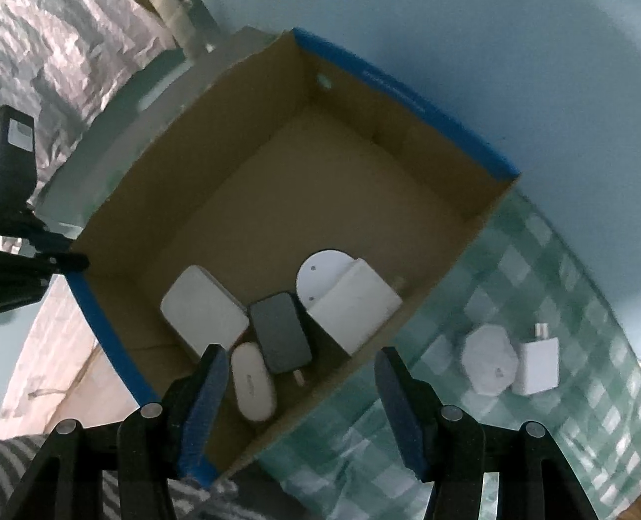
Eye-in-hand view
Question: For the white charger at (537, 366) and the cardboard box at (233, 212), whose distance to the camera is larger?
Answer: the cardboard box

Question: Estimate depth: the green checked tablecloth at (555, 311).
Answer: around 0.258 m

Question: Judge whether the surface at (434, 242) lies more than 0.16 m away from the camera. (yes/no)
Answer: yes

Question: I want to know how far the surface at (220, 28) is from the camera.
Answer: around 0.444 m

Question: From where this photo was taken, how far away is the surface at (135, 102)?
Answer: around 0.516 m

Question: When you look at this picture and think about how far things are from the camera, which would you say is nearer, the surface at (157, 298) or the surface at (378, 500)?
Answer: the surface at (378, 500)

